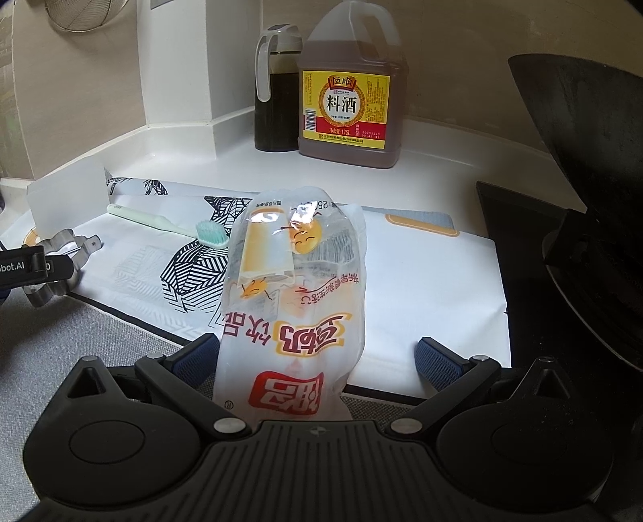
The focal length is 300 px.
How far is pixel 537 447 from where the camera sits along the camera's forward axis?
0.134 feet

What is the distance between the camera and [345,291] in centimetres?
13.8

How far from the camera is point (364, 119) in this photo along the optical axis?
33.7cm

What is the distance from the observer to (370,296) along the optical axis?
17.1cm

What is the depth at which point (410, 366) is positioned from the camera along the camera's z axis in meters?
0.13

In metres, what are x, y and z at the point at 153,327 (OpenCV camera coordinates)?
(-0.098, 0.035, 0.155)

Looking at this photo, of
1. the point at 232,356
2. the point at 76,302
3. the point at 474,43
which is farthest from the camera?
the point at 474,43

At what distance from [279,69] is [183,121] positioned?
16.7 cm

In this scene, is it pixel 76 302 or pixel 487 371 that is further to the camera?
pixel 76 302

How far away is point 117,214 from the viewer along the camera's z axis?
26.7 centimetres

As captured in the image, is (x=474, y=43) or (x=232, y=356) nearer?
(x=232, y=356)

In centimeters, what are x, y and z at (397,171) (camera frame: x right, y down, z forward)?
(10.0, -12.7, 37.6)

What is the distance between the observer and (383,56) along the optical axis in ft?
0.97

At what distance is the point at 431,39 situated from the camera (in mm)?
333

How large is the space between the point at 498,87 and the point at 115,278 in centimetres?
52.9

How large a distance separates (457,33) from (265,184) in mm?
365

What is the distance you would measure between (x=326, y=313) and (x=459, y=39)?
1.480ft

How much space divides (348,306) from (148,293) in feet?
0.44

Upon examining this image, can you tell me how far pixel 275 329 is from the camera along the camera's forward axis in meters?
0.12

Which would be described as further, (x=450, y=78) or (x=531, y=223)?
(x=450, y=78)

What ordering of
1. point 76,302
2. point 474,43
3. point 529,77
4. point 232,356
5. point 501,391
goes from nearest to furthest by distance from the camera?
1. point 501,391
2. point 232,356
3. point 529,77
4. point 76,302
5. point 474,43

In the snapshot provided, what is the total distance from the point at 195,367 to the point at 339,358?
0.189 feet

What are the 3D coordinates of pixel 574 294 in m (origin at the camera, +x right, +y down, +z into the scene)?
(0.201, 0.021, 0.176)
